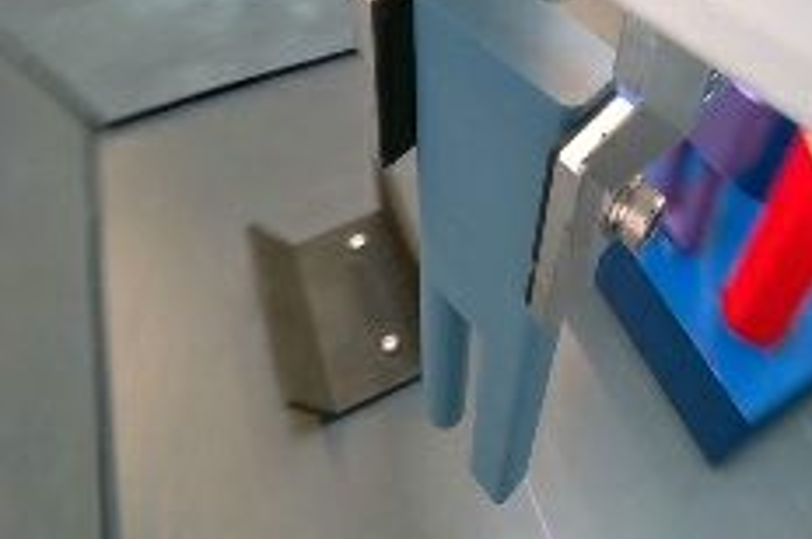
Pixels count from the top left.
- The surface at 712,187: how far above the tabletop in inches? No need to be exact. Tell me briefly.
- It's 4 in up.
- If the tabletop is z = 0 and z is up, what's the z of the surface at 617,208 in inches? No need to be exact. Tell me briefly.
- Its height is 10 in.
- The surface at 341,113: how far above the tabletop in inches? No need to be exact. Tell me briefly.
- It's 0 in up.
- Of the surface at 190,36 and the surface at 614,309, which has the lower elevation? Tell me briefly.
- It's the surface at 614,309.
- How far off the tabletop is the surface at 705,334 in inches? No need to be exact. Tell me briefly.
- It's 2 in up.
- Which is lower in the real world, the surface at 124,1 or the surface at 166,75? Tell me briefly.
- It's the surface at 166,75.
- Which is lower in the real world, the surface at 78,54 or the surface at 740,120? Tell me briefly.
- It's the surface at 78,54.
